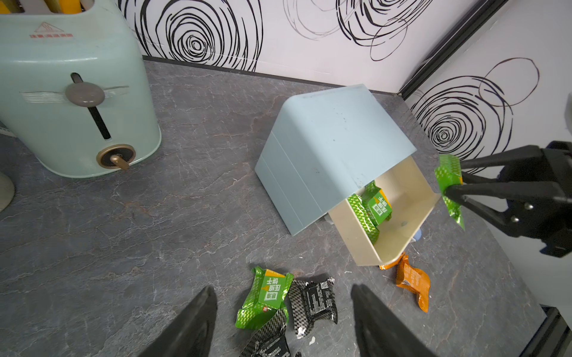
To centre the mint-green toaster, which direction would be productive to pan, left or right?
Left.

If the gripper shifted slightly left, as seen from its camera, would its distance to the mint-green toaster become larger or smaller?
Smaller.

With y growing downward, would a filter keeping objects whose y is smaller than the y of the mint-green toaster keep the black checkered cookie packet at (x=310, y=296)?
No.

